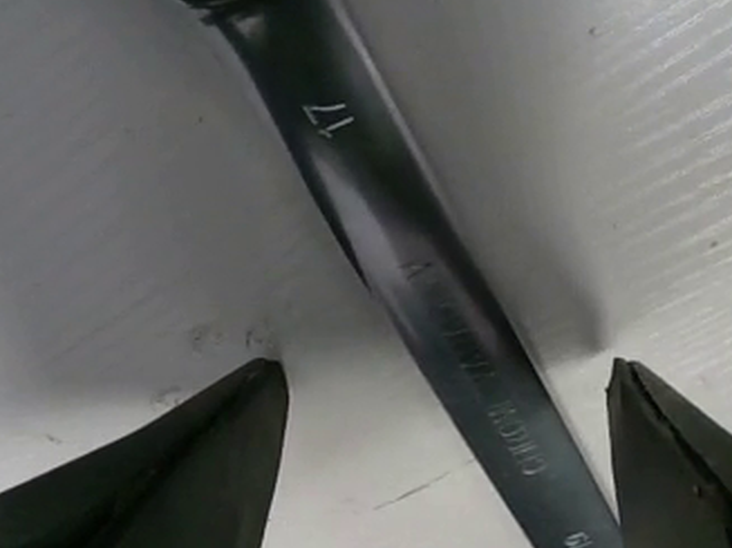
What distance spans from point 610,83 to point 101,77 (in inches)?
2.68

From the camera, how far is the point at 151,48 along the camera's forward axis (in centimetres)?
11.6

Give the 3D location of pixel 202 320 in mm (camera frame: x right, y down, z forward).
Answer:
(-26, 8, 145)

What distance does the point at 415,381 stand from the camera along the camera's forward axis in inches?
6.14

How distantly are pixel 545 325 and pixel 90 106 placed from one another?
79 millimetres

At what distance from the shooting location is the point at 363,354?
0.151 meters

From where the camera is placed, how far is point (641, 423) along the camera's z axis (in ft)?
0.384

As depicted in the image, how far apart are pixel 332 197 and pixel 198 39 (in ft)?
0.089

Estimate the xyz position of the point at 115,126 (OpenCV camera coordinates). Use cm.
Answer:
(-3.3, -2.0, 12.2)

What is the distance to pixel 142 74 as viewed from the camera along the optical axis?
118mm

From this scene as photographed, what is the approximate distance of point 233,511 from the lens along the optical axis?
12.3cm

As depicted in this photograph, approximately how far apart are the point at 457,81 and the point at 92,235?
0.058 m

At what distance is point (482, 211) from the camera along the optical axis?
5.25 inches

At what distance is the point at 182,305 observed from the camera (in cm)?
14.3

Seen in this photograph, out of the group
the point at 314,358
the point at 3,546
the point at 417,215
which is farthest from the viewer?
the point at 314,358

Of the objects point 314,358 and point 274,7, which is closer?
point 274,7

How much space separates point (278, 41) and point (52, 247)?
51mm

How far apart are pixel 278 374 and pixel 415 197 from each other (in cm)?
4.3

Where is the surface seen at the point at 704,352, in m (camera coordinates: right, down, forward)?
(0.062, 0.014, 0.155)

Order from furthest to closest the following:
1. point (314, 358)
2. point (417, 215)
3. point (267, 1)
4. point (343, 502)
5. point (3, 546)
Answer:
point (343, 502)
point (314, 358)
point (417, 215)
point (267, 1)
point (3, 546)

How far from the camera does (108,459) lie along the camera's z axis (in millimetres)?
102

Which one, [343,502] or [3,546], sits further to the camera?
[343,502]

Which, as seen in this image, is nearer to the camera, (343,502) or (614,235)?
(614,235)
